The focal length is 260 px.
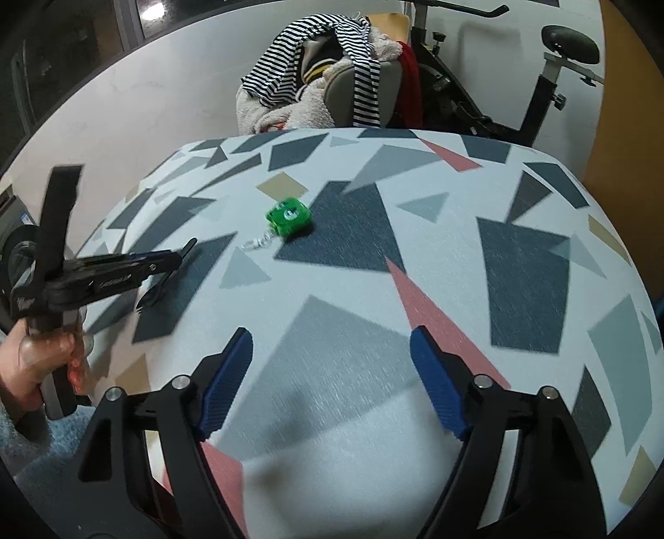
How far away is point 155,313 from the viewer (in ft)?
0.68

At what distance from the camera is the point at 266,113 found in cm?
77.9

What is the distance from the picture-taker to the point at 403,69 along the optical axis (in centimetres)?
60.7

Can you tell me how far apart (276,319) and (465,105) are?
898mm

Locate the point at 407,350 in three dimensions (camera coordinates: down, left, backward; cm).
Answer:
(5.4, -4.8, -15.4)

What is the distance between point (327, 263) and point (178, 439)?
18.0 centimetres

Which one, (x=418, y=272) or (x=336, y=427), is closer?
(x=336, y=427)

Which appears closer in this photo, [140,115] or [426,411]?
[426,411]

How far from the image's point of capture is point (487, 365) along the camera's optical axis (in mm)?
134

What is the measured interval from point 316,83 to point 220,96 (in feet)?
2.01

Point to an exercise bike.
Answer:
[539, 91]

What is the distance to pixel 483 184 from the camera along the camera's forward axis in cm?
26.4

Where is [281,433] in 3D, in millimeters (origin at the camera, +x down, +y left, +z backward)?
(102, 31, -129)

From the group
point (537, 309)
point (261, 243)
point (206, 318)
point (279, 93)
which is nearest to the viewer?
point (537, 309)

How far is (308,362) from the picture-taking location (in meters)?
0.16

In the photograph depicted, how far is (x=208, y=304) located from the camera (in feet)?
0.68

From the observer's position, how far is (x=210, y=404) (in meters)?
0.07

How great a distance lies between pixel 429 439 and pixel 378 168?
30.5cm
